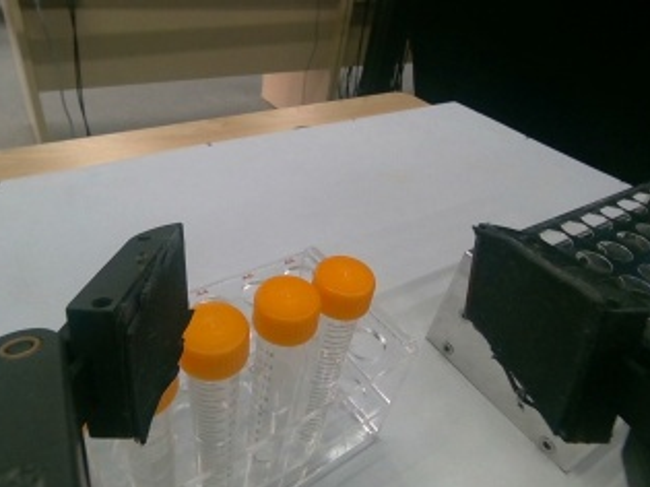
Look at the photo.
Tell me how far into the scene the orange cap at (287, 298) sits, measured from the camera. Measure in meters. 0.136 m
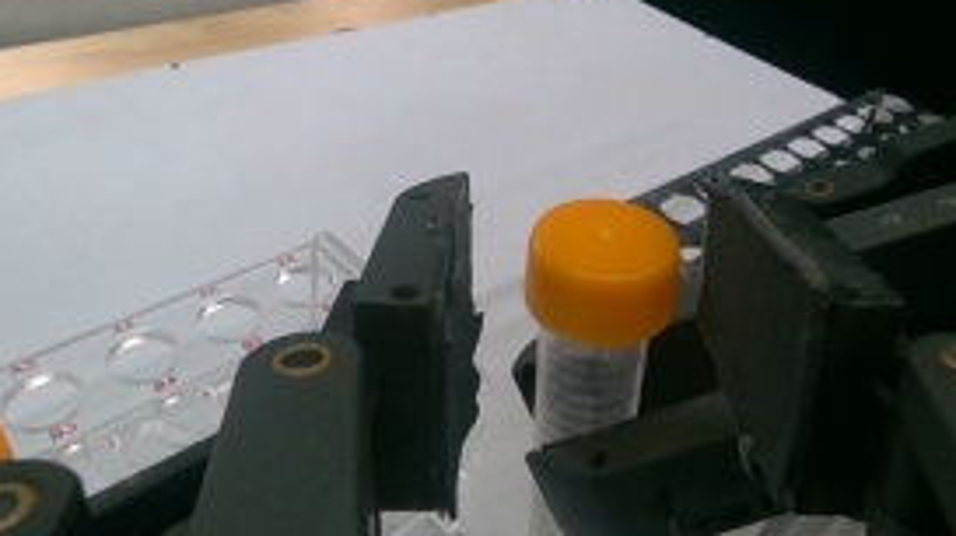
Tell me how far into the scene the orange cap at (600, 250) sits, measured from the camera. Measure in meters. 0.100 m
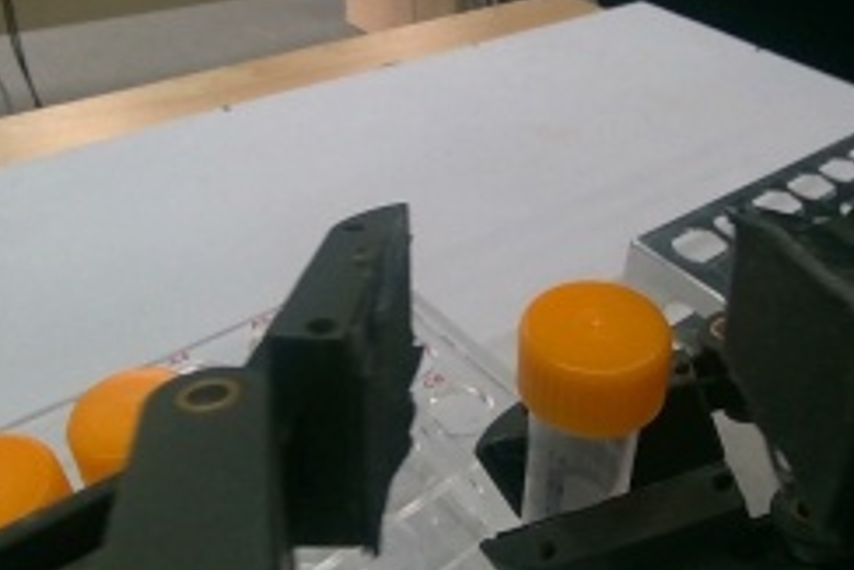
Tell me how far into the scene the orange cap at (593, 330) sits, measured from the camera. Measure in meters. 0.104 m
